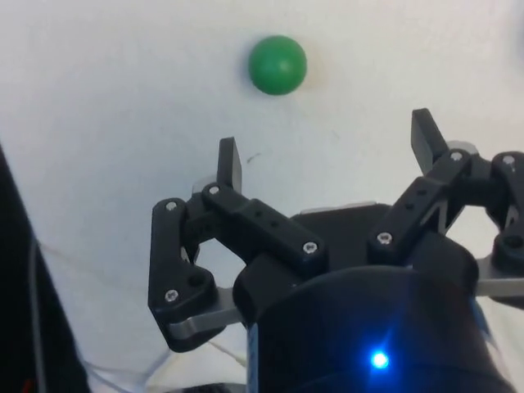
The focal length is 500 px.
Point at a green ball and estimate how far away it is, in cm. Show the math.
Position in the image: (277, 59)
Edge pixels: (277, 36), (277, 94)
Span in pixels = 94 - 36 = 58 px
True span ≈ 4.1 cm
Distance from the camera = focal length * true span / span in pixels = 500 * 4.1 / 58 = 35.3 cm
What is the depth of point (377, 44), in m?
0.38
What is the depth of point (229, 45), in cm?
38.9
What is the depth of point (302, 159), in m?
0.45
